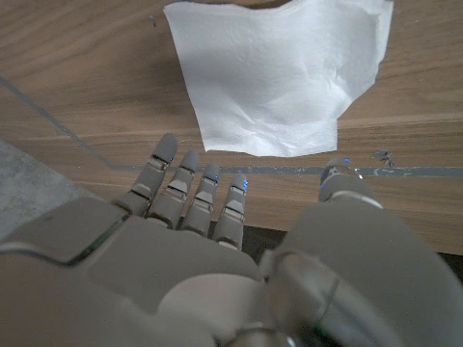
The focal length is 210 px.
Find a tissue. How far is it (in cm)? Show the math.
Position in the image: (278, 71)
Endpoints: (184, 78), (374, 78)
Apparent size = 374 - 184 = 190 px
Real size: about 14.3 cm
Depth = focal length * real size / apparent size = 210 * 14.3 / 190 = 15.8 cm
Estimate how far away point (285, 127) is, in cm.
20.7
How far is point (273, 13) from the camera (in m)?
0.130
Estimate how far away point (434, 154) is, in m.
0.196
